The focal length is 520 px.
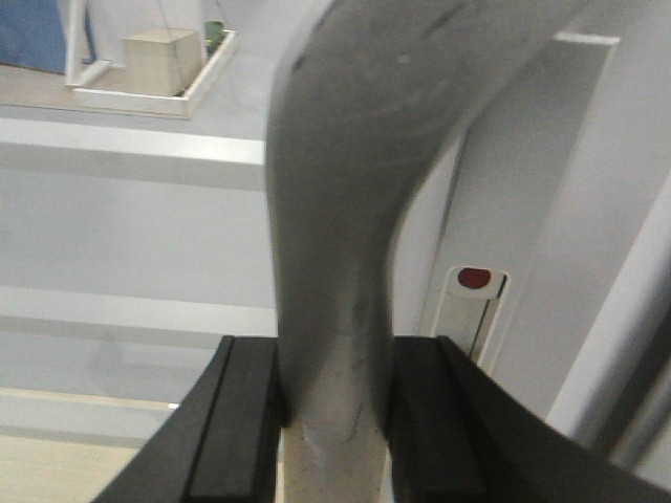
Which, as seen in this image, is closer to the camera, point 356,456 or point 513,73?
point 513,73

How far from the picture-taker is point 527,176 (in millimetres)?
191

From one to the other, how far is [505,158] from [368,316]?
0.129m

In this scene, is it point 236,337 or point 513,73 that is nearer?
point 513,73

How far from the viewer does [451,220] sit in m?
0.209

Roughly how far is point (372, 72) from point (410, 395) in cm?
5.8

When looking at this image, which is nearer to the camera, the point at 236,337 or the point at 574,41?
the point at 236,337

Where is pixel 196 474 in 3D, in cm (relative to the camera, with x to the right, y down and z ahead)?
(-2.0, 3.4, 7.3)

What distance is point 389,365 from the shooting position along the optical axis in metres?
0.098

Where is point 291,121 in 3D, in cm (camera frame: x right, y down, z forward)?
(-0.5, -1.4, 6.3)

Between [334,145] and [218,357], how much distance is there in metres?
0.058

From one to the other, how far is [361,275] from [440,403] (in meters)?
0.029

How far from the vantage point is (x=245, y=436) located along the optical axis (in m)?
0.081

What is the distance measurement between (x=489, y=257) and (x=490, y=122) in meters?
0.052

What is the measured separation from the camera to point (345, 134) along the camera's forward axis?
0.203 feet

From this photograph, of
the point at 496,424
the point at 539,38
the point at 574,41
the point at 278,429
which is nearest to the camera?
the point at 539,38

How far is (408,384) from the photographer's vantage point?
0.309ft

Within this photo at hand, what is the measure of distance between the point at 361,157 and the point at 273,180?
0.54 inches

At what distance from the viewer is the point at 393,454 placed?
100mm

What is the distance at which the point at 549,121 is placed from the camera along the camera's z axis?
19.1cm

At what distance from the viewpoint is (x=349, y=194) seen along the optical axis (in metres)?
0.067

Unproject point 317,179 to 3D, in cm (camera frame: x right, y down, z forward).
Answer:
(-0.2, -0.7, 6.6)

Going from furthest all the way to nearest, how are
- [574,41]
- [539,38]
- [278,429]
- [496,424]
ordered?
[574,41], [278,429], [496,424], [539,38]
